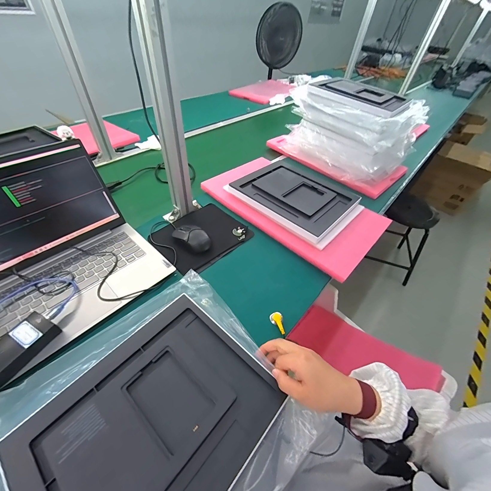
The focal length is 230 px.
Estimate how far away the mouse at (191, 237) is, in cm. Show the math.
Edges: (176, 227), (206, 251)
Real span ≈ 9.2 cm
Span in pixels = √((206 - 176)² + (251 - 227)²) = 38 px
Depth = focal length · real span / span in pixels = 230 · 9.2 / 38 = 55.7 cm
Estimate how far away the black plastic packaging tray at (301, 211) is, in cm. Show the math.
Edges: (224, 186), (363, 208)
Real span ≈ 41.3 cm
Span in pixels = √((363 - 224)² + (208 - 186)²) = 141 px
Depth = focal length · real span / span in pixels = 230 · 41.3 / 141 = 67.4 cm
